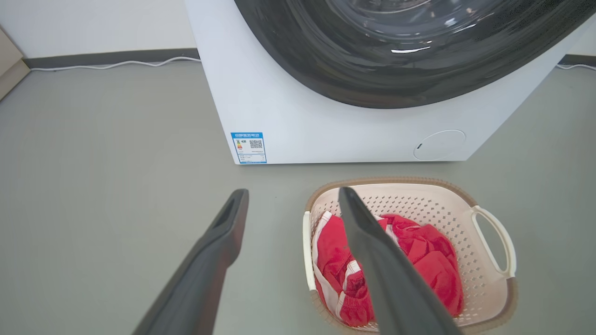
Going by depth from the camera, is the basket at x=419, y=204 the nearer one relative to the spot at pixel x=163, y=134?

Yep

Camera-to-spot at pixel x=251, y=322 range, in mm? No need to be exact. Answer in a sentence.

The depth of the spot at pixel x=251, y=322 is 337 mm.

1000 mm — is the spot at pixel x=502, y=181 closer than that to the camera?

Yep

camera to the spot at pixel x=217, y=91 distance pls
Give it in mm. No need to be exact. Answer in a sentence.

The spot at pixel x=217, y=91 appears at a camera distance of 345 mm.

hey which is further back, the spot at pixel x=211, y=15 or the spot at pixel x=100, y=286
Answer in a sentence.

Depth comparison of the spot at pixel x=211, y=15 and the spot at pixel x=100, y=286: the farther is the spot at pixel x=100, y=286.

